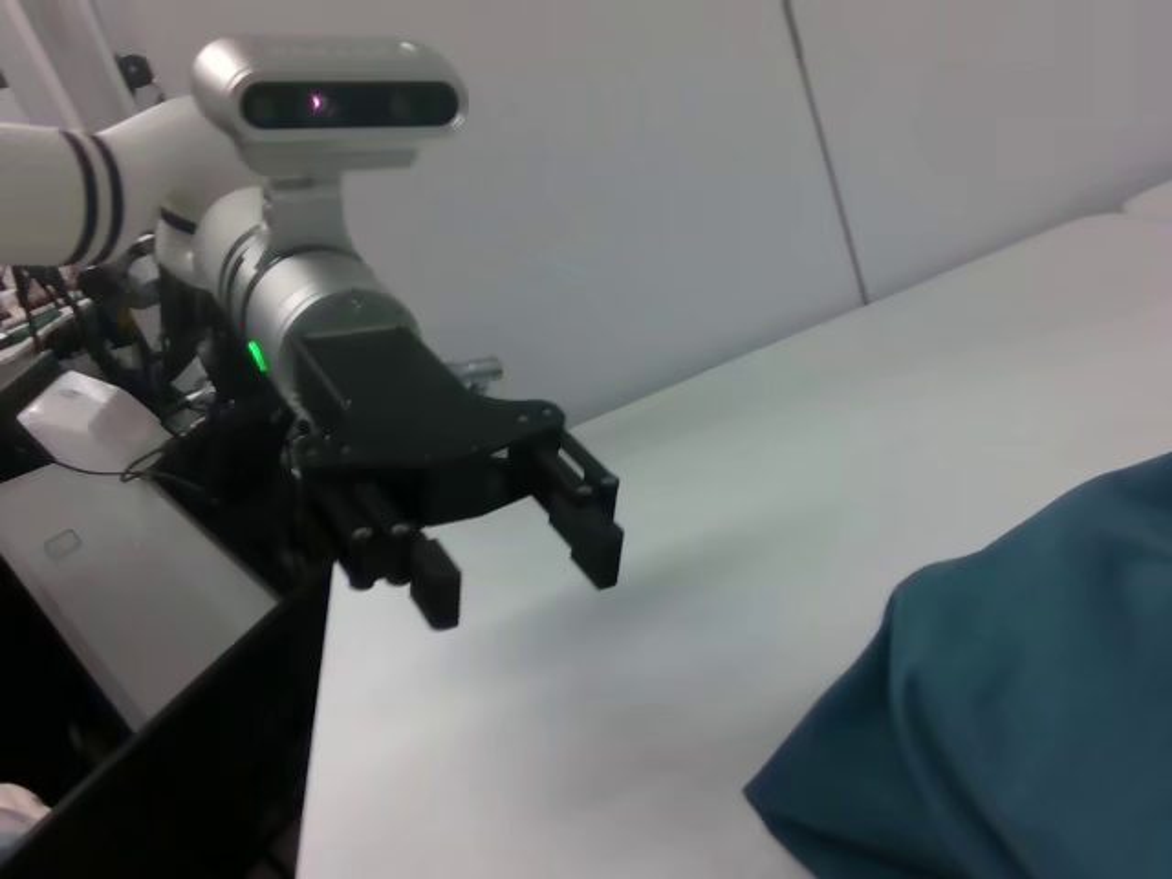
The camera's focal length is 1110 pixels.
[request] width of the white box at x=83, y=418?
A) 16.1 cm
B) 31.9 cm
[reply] A
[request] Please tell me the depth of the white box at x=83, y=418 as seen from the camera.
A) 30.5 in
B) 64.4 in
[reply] B
